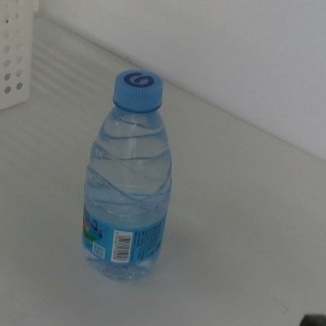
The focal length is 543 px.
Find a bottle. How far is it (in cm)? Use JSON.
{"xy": [128, 181], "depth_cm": 37.0}
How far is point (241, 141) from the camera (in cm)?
59.8
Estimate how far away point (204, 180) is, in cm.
54.2
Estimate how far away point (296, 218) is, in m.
0.506
